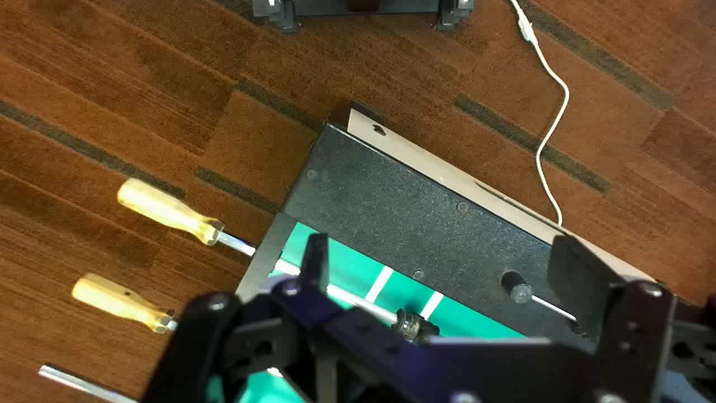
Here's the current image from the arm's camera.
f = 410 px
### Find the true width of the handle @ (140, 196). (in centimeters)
About 4 cm

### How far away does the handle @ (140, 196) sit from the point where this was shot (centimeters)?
About 50 cm

